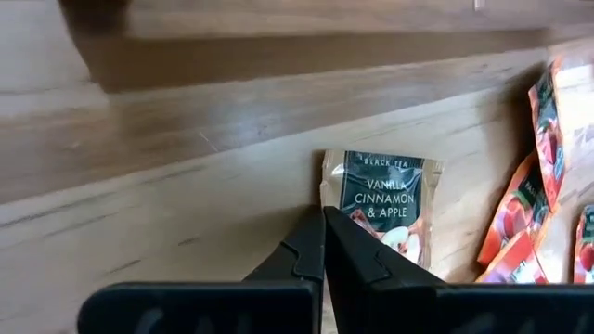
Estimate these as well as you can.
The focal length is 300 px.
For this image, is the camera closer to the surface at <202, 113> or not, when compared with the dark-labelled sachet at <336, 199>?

Yep.

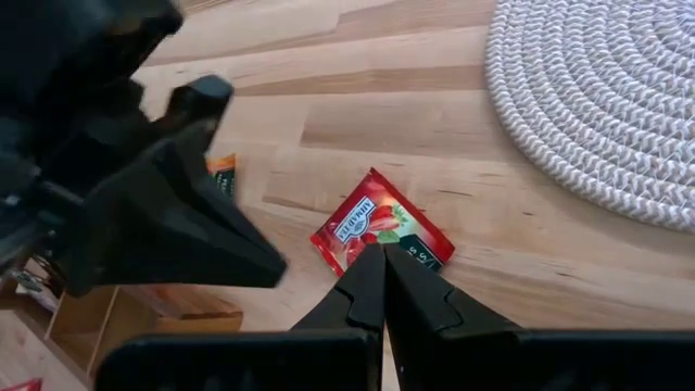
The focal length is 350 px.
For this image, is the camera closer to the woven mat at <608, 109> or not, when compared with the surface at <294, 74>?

Yep.

